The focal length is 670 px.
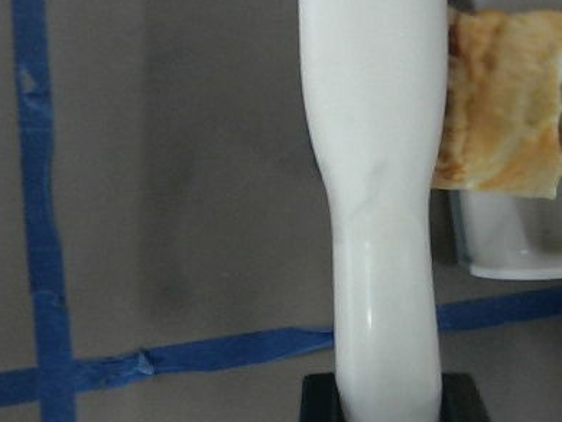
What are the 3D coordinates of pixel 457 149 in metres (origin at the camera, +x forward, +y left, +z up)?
(0.196, -0.053, 0.018)

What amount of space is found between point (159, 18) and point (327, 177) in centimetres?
9.3

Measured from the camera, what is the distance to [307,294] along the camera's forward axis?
0.722 feet

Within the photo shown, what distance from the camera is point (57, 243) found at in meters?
0.213

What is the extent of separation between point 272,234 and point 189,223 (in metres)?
0.027

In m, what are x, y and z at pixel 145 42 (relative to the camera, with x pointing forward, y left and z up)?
(0.219, 0.044, 0.055)

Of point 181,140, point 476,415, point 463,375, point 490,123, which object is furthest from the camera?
point 181,140

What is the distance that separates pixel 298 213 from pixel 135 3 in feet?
0.284

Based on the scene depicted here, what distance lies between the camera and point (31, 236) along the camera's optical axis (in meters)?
0.212

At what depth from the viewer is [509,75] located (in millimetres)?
198

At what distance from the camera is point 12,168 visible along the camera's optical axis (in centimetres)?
21.3

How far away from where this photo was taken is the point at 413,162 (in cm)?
16.0

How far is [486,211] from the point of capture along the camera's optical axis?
0.227 m

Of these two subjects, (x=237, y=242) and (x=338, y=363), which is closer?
(x=338, y=363)

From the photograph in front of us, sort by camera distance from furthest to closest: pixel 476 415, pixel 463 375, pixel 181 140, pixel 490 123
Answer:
pixel 181 140, pixel 490 123, pixel 463 375, pixel 476 415

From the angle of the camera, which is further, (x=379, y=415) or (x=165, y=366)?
(x=165, y=366)

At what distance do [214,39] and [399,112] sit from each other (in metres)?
0.086

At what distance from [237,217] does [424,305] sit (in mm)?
83

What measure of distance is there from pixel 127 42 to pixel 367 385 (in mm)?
135

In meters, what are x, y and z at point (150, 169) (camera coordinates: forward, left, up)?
(0.217, 0.041, 0.013)

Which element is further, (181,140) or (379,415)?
(181,140)

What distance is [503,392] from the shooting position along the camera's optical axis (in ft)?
0.737

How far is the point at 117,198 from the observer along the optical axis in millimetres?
216
